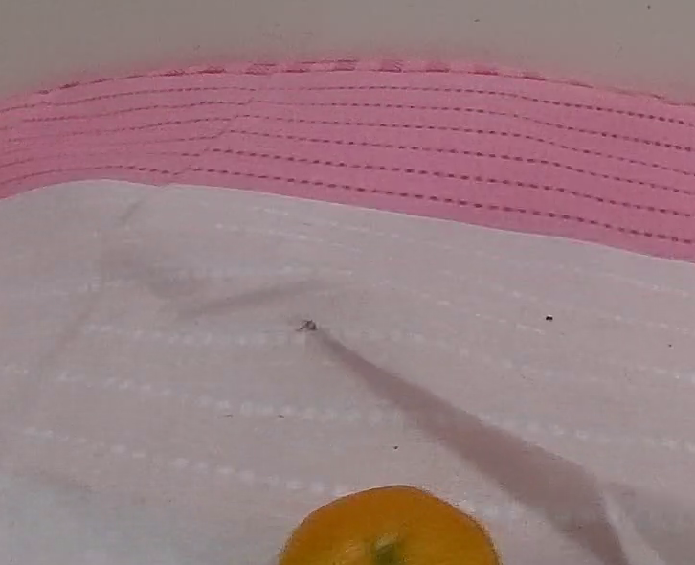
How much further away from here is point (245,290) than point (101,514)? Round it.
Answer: 5 centimetres
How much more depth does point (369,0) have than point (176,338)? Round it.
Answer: 15 centimetres
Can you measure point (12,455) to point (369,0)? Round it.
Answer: 28 centimetres
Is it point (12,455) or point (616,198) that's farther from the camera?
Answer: point (616,198)
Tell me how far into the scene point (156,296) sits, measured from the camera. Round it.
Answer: 17 centimetres
